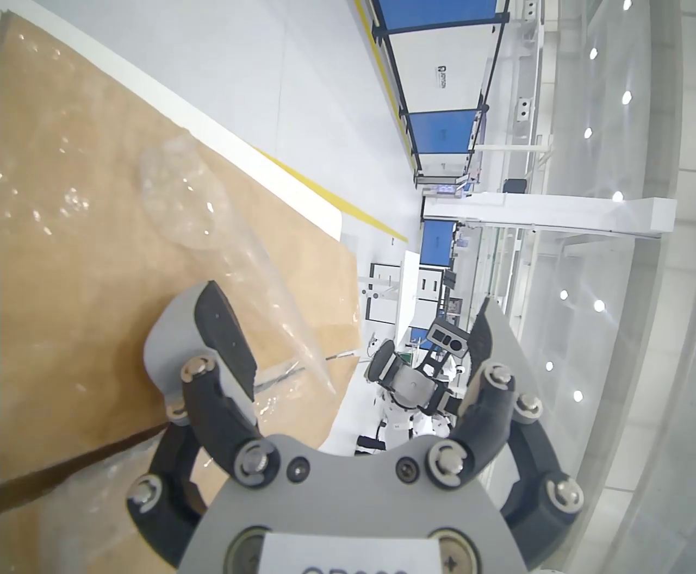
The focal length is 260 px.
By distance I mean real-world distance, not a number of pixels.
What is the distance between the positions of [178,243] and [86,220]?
0.032 m

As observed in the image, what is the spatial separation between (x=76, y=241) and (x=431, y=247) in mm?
6322

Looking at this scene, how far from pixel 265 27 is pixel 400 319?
163.0 cm

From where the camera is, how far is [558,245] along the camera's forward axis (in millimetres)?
5608

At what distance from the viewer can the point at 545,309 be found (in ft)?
19.212

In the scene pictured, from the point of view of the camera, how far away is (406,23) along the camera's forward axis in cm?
209.8

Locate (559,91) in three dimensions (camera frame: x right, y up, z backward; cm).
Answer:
(400.0, 382.1, -467.6)

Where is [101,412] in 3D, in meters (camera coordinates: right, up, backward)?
(-0.086, -0.043, -0.082)

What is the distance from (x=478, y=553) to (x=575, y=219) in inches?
236.70

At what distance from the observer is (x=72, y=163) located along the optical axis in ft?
0.236

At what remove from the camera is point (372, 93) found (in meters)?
2.446

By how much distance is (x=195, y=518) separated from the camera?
0.061 meters

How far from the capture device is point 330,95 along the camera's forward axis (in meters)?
1.739

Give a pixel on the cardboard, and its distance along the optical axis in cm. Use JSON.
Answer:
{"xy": [81, 272], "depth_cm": 7.8}

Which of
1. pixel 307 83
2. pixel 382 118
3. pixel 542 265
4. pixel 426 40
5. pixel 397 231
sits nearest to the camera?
pixel 307 83

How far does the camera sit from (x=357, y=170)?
7.968 ft

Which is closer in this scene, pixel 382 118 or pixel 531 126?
pixel 382 118

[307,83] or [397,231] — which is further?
[397,231]
